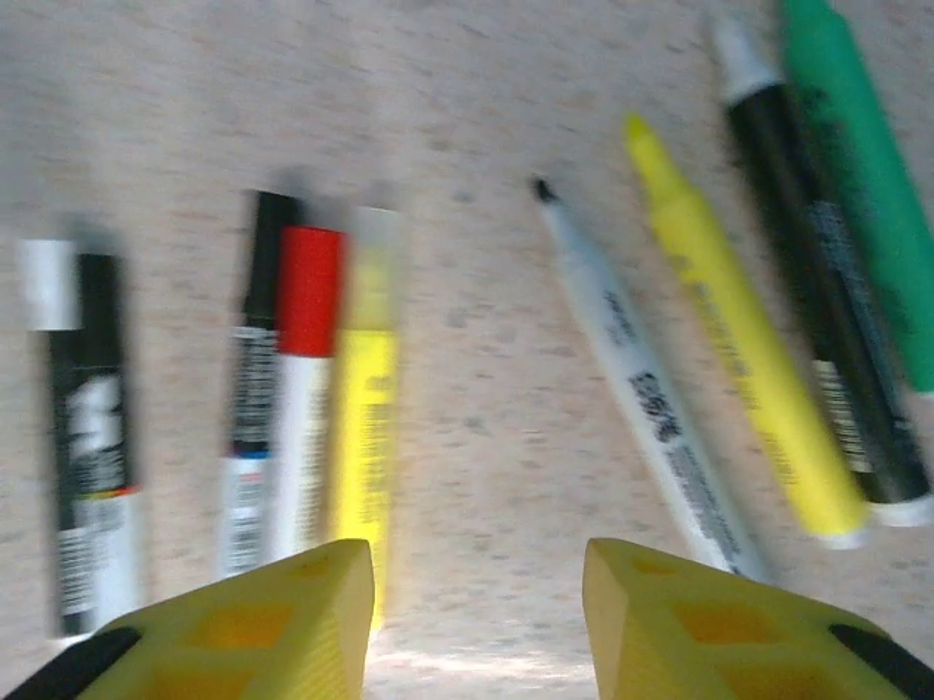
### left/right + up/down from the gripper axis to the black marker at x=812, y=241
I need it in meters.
0.082 meters right, then 0.036 meters up

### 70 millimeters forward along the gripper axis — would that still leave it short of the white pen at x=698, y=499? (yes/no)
No

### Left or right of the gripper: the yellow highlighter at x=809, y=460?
Right

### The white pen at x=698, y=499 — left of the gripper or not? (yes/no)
No

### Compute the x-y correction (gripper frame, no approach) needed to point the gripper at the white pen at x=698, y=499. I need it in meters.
0.060 meters right, then 0.030 meters down

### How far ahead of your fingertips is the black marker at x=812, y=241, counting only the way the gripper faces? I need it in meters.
Roughly 0.068 meters

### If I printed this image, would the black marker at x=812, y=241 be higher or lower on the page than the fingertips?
Higher

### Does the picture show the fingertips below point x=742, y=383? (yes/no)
Yes

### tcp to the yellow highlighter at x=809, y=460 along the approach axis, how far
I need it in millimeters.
Roughly 47 millimeters

